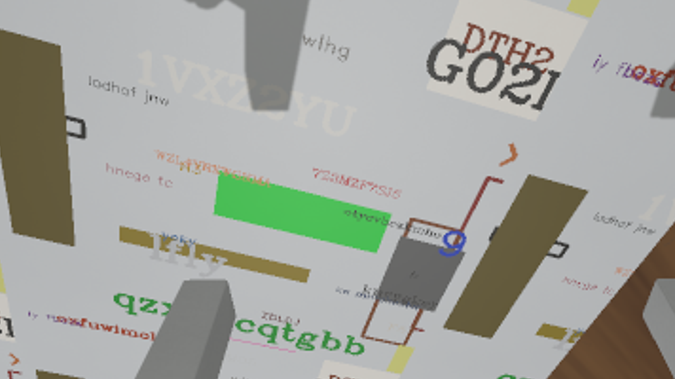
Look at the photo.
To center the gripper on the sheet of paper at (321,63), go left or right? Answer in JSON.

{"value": "left"}

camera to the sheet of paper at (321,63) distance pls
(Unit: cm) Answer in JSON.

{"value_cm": 12.4}

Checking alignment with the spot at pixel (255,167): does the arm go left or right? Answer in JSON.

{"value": "left"}

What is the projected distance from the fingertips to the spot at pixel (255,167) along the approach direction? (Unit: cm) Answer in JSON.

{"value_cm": 4.5}

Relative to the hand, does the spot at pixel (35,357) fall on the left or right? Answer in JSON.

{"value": "left"}

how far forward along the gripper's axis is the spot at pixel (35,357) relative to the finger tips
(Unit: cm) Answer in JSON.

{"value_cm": 5.0}

